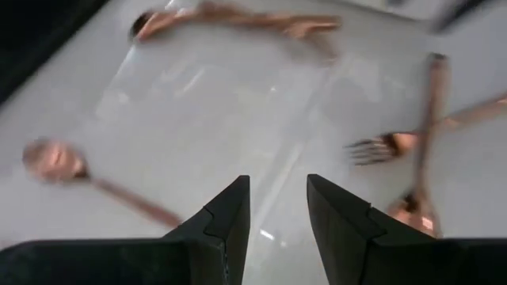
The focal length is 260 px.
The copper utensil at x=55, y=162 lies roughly 8.6in from the fingertips.
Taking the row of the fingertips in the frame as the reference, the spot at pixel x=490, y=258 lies below it.
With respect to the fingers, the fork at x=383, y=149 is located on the right.
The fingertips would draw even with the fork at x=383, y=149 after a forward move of 3.8in.
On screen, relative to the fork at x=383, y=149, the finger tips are lower.
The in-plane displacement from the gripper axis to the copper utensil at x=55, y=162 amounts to 7.3in left and 1.4in down.
